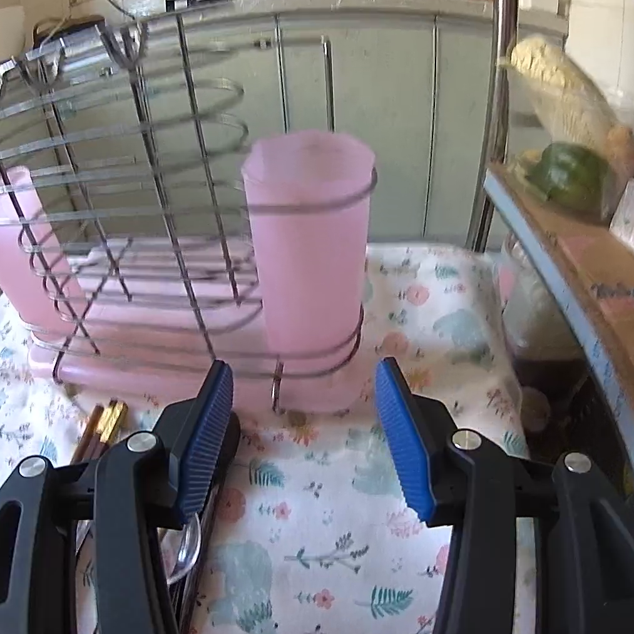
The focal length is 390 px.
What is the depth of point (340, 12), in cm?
80.1
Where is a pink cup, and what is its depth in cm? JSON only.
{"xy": [308, 255], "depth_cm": 17.2}
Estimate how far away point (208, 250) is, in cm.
34.6
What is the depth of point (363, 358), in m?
0.287
